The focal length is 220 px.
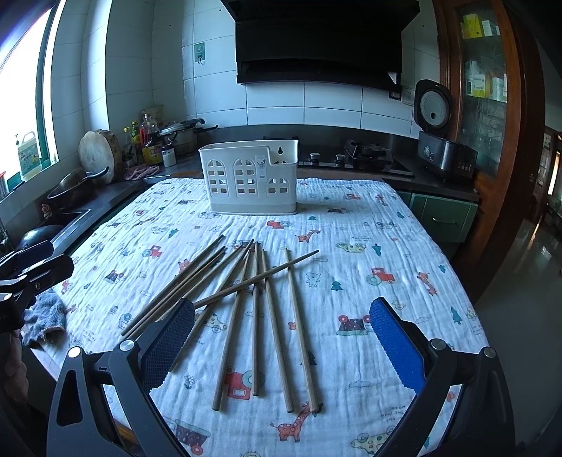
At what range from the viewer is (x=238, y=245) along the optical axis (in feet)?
1.159

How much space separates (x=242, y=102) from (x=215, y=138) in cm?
27.1

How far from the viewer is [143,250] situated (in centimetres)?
34.6

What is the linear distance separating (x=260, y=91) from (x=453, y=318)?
1.278 metres

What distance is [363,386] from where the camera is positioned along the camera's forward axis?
161 mm

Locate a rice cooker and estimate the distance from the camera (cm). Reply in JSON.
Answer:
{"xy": [443, 141], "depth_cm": 67.8}

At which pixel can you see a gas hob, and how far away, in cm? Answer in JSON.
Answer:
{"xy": [365, 155], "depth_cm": 88.1}

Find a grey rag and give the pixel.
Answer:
(44, 320)

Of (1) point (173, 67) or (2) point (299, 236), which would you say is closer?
(2) point (299, 236)

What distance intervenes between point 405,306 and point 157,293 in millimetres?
339

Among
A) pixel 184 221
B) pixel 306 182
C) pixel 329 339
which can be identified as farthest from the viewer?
pixel 306 182

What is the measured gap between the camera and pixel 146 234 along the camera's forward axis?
1.286ft

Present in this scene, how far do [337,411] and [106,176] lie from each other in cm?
117.4

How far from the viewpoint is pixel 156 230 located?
15.75 inches

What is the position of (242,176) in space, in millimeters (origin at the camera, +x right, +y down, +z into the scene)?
(-73, -120, 400)

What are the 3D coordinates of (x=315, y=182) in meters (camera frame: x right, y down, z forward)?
(0.100, -0.159, 0.588)

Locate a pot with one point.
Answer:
(75, 189)

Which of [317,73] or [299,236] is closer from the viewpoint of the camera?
[299,236]

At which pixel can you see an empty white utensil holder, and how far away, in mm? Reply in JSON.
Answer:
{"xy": [251, 176], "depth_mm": 398}

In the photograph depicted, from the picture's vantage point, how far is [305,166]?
77.2cm

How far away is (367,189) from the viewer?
0.555 m

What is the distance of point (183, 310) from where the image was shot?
0.092 m
